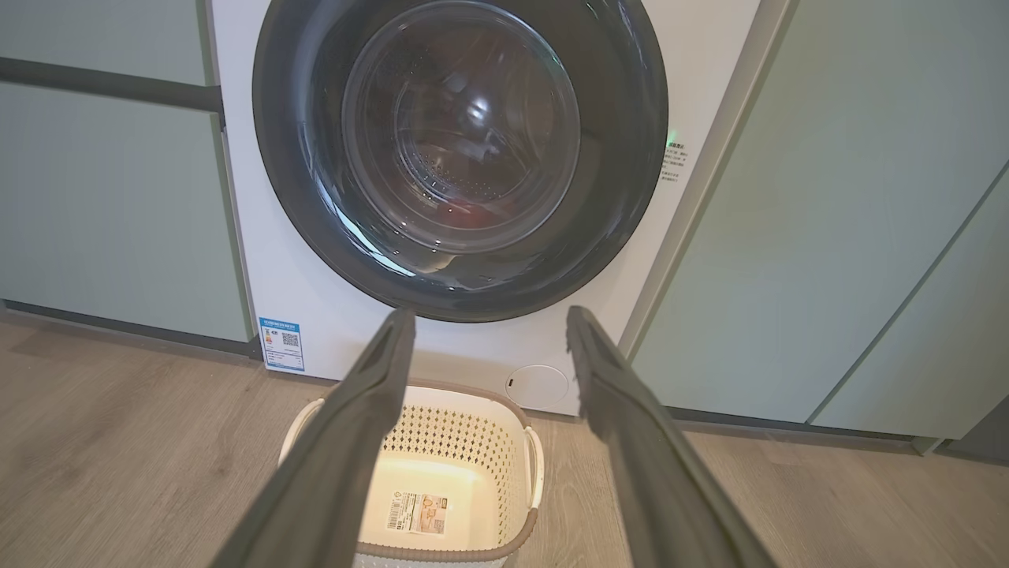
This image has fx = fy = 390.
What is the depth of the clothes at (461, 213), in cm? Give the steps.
True size ~ 10.2 cm
Edge pixels: (437, 213), (506, 213)
Size in pixels = 506 - 437 = 69 px
Depth = focal length * true size / size in pixels = 390 * 10.2 / 69 = 57.7 cm
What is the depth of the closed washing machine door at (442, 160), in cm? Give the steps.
True size ~ 49.4 cm
Edge pixels: (264, 160), (661, 160)
Size in pixels = 661 - 264 = 397 px
Depth = focal length * true size / size in pixels = 390 * 49.4 / 397 = 48.5 cm
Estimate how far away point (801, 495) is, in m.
0.721
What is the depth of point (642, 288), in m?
0.602
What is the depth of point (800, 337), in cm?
65.7
